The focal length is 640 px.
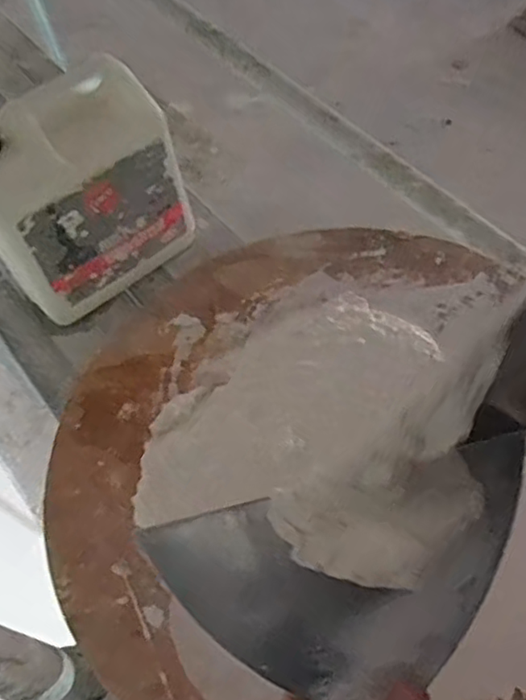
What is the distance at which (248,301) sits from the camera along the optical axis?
2.399 ft

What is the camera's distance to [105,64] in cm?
64.9

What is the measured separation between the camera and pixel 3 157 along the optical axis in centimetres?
62.7

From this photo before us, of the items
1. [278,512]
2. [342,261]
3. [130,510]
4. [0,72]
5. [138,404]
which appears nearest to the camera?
[278,512]

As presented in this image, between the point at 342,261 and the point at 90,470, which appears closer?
the point at 90,470

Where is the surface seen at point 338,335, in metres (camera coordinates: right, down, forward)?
(0.079, -0.014, 0.660)

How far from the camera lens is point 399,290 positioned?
713mm

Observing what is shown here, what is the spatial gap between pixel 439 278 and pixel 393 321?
92 millimetres

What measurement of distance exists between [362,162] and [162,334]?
0.478m

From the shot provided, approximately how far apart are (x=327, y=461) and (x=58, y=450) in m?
0.272

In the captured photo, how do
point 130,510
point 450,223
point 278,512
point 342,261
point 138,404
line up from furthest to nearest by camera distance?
1. point 450,223
2. point 342,261
3. point 138,404
4. point 130,510
5. point 278,512

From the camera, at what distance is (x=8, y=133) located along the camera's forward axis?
62.5 centimetres

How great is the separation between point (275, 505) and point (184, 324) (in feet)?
1.708

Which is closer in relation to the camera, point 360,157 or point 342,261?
point 342,261

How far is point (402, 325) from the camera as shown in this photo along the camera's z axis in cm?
66.8

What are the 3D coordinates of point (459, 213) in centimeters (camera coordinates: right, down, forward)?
(28.7, -19.7, 93.3)

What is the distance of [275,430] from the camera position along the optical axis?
60.3 centimetres

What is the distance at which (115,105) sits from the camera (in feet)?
2.172

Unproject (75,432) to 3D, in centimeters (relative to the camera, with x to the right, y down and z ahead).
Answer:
(-19.4, 8.7, 66.6)

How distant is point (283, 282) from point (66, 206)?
24.2cm

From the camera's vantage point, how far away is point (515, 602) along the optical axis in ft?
1.732

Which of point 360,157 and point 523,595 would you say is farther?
point 360,157

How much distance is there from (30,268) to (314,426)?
1.120 feet
